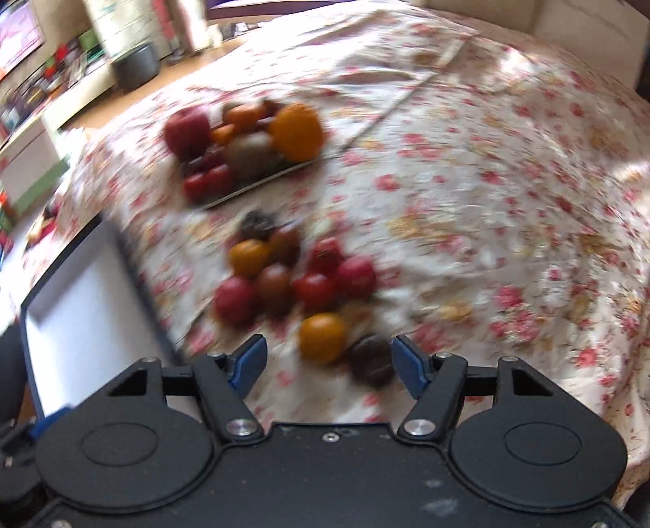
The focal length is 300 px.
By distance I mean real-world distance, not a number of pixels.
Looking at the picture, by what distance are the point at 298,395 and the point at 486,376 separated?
15.9 cm

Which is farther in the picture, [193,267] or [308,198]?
[308,198]

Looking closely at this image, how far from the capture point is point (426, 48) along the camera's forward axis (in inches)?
18.81

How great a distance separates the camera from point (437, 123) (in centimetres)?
36.0

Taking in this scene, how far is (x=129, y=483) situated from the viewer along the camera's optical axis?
3.3cm

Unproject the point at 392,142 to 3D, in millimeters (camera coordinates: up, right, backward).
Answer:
(151, 72, -341)

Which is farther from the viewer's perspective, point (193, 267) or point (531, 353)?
point (193, 267)

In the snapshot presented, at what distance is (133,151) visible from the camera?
1.307 ft

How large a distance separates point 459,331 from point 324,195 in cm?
18.9

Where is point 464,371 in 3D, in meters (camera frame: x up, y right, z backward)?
(-0.030, 0.038, -0.079)

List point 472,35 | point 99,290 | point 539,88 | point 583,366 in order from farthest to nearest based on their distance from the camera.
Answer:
point 472,35 > point 539,88 > point 99,290 > point 583,366

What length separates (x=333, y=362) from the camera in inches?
8.89

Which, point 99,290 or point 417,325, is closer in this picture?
point 417,325

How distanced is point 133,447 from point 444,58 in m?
0.674

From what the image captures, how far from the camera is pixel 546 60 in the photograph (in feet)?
1.231

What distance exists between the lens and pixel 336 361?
0.226m

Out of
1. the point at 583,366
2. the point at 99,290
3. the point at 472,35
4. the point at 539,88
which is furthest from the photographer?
the point at 472,35

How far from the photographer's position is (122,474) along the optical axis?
35 mm

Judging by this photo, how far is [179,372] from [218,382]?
17 mm

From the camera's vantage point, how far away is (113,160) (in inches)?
15.93

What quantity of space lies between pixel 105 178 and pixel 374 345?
0.499m

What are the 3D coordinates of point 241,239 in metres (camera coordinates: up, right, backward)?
(0.028, -0.090, -0.288)

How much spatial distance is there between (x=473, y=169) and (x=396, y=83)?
0.768ft
